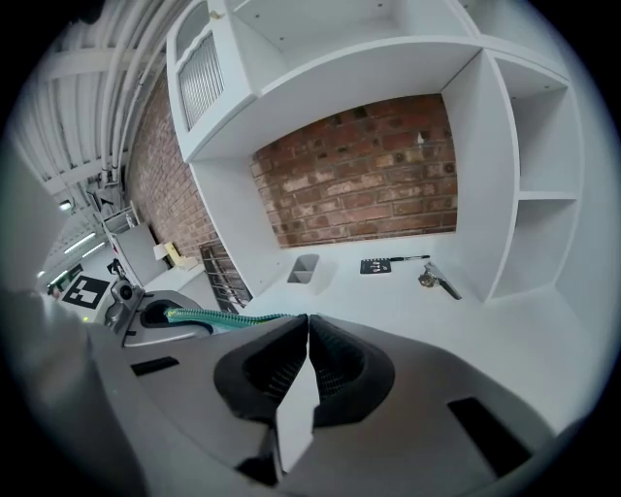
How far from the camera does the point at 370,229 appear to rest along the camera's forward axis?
0.558 meters

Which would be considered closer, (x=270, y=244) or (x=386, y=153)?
(x=386, y=153)

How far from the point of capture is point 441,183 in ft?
1.253

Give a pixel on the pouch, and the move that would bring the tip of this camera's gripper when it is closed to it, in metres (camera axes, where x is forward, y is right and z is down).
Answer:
(228,317), offset (0.029, -0.080, 0.022)

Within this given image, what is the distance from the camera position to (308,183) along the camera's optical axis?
1.832 feet

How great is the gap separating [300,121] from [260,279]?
559 millimetres

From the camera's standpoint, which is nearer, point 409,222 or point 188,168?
point 409,222

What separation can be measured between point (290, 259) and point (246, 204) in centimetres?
30.2

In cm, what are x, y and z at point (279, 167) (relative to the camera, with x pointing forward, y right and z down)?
(56.1, -12.6, -33.3)

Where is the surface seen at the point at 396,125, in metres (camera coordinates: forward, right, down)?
(0.352, 0.277, -0.393)

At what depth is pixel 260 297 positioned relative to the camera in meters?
0.522

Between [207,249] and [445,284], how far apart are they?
1.350 metres

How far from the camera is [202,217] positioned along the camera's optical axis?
926 millimetres

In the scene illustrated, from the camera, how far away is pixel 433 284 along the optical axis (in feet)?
1.054

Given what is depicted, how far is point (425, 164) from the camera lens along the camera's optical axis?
376mm

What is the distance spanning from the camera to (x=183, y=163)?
2.461ft

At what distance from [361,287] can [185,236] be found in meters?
1.570

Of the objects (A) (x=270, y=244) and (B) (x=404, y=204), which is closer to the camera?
(B) (x=404, y=204)
